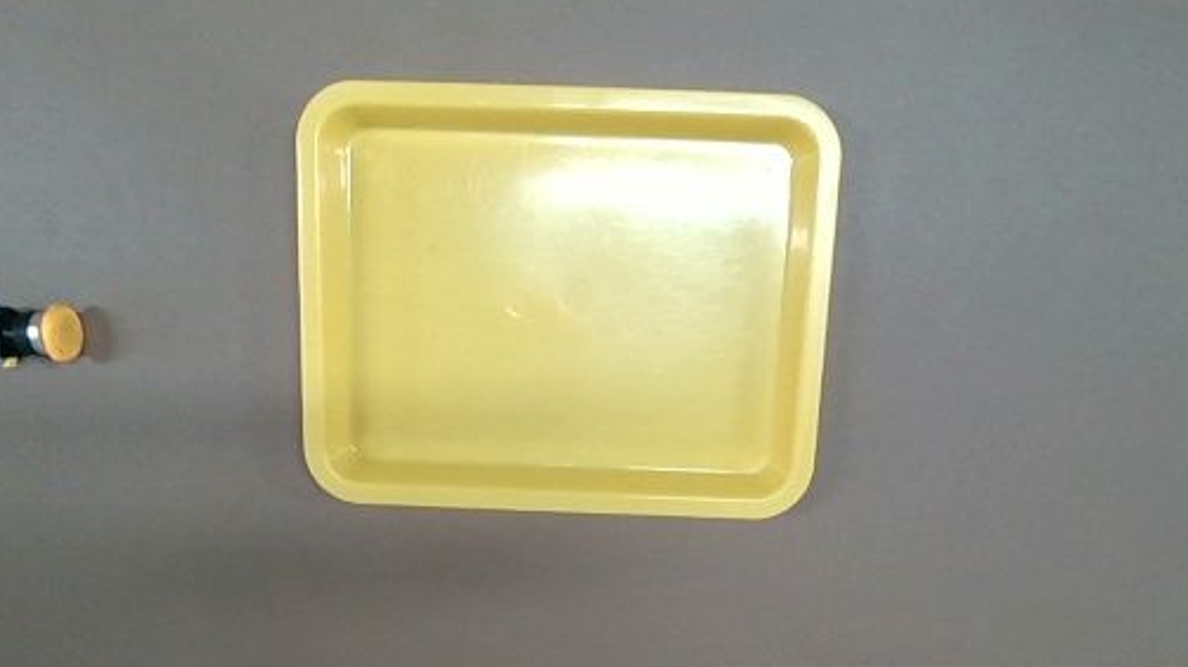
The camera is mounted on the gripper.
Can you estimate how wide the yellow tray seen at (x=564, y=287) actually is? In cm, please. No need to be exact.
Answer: The width of the yellow tray seen at (x=564, y=287) is 33 cm.
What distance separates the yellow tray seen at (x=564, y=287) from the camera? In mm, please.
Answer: The depth of the yellow tray seen at (x=564, y=287) is 598 mm.
